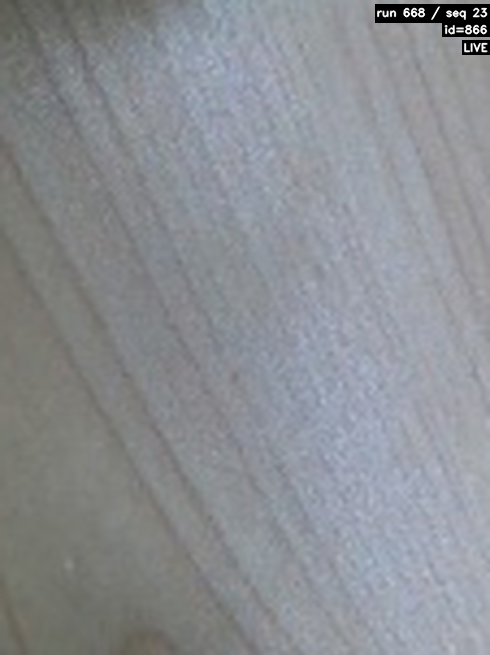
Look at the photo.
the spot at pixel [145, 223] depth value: 0.10 m
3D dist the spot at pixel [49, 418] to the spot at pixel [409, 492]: 0.05 m
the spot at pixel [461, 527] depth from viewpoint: 0.12 m
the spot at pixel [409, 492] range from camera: 0.12 m
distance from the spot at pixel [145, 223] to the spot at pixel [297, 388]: 0.03 m
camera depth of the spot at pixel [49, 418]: 0.10 m
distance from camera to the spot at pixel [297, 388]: 0.11 m
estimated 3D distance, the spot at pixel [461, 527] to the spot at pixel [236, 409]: 0.04 m
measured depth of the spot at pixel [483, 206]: 0.12 m
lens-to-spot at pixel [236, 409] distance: 0.11 m
